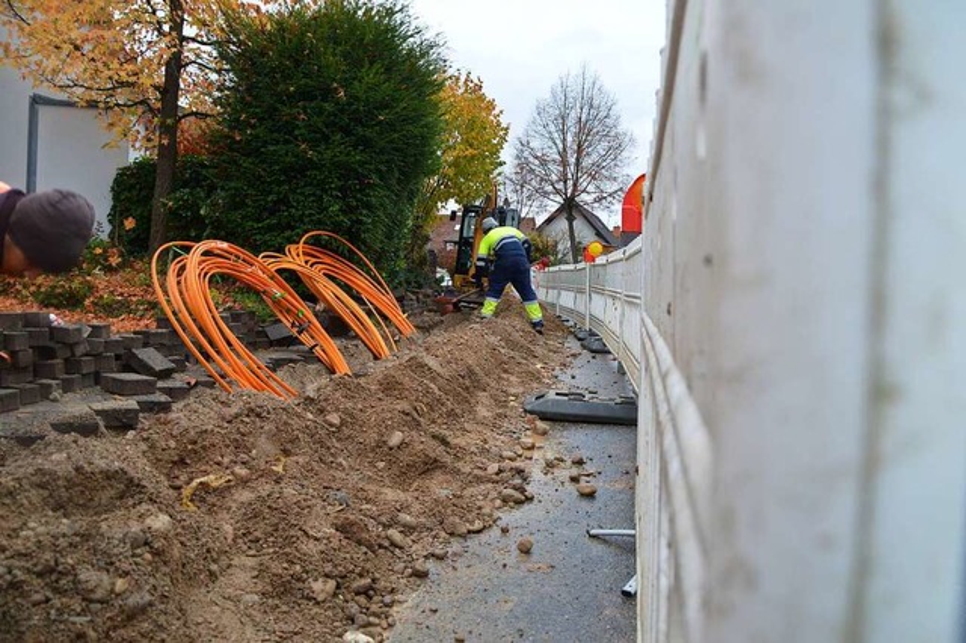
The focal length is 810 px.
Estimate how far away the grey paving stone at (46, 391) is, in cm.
605.9
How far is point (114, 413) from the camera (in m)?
5.137
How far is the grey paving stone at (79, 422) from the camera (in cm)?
487.9
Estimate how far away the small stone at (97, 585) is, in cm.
292.4
